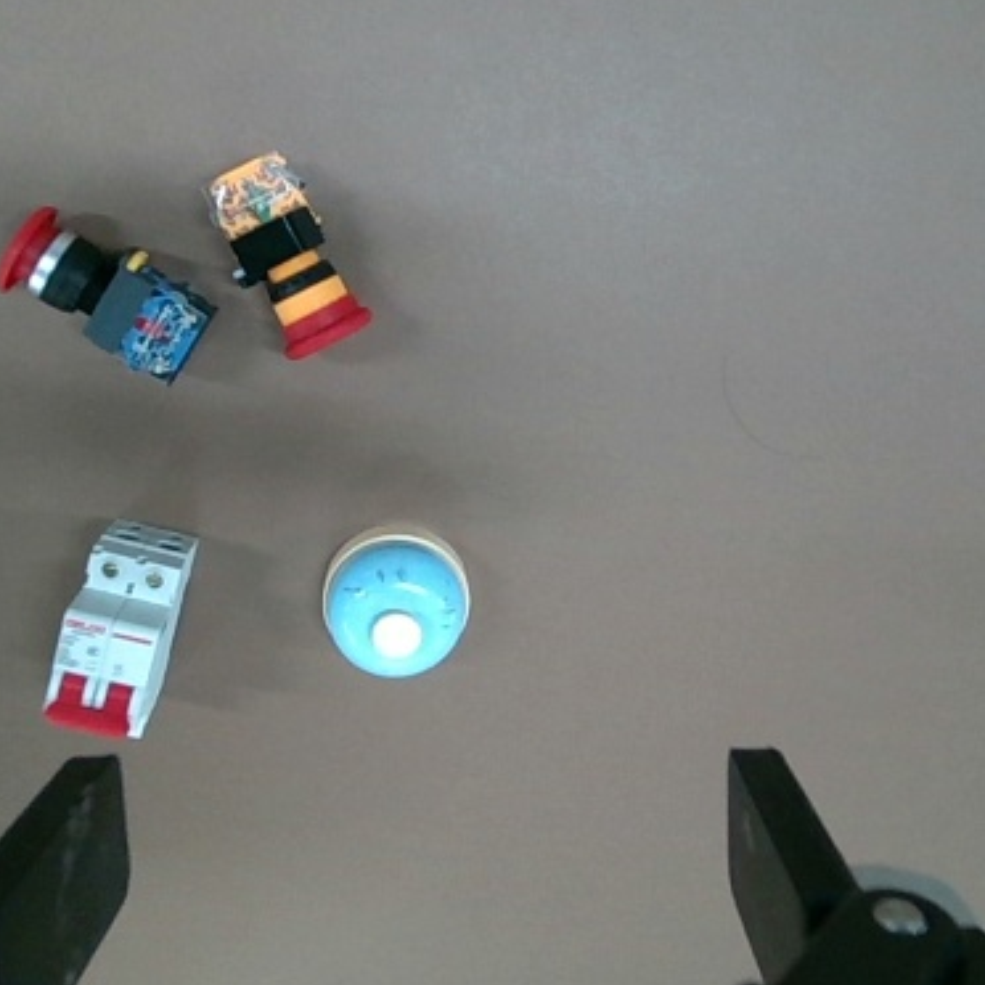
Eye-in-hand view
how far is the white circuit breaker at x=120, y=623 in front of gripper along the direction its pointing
21.8 centimeters
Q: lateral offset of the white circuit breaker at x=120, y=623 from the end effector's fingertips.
12.8 centimeters left
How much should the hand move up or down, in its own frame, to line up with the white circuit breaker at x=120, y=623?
5.2 centimeters down
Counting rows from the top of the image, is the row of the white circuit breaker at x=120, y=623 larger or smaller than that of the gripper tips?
smaller
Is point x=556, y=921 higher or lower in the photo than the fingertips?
lower
